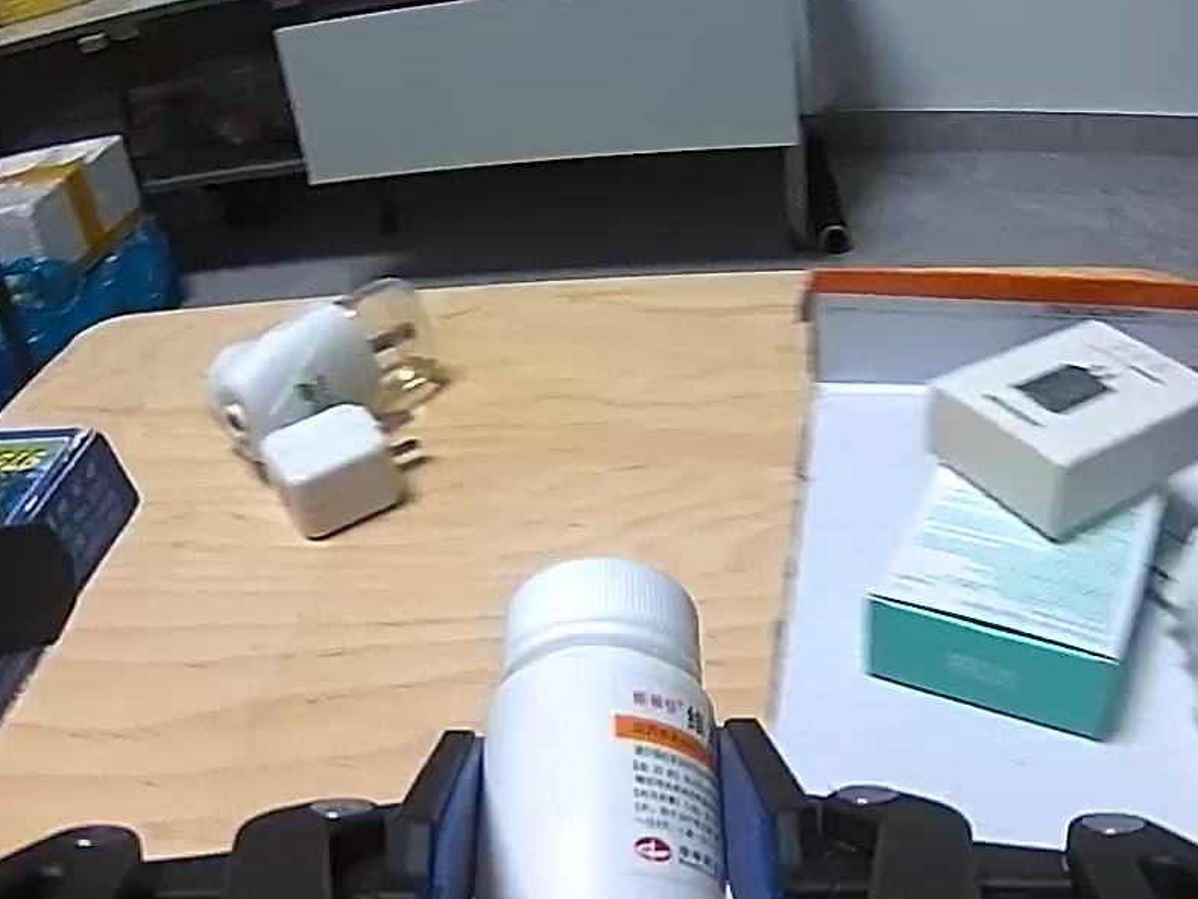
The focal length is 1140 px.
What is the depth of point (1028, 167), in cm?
160.6
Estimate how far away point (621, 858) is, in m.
0.112
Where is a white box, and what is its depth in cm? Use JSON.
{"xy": [1071, 419], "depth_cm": 29.2}
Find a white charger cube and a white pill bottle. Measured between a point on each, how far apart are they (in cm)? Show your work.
White charger cube: at (333, 477), depth ≈ 38.1 cm
White pill bottle: at (606, 772), depth ≈ 11.9 cm
Gap in the image plane ≈ 9.8 cm
Depth gap = 38.1 - 11.9 = 26.2 cm
Total distance = √(gap in the image plane² + depth gap²) = √(9.8² + 26.2²) = 28.0 cm
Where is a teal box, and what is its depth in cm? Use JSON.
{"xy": [1015, 621], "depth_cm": 26.9}
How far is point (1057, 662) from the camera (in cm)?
26.5
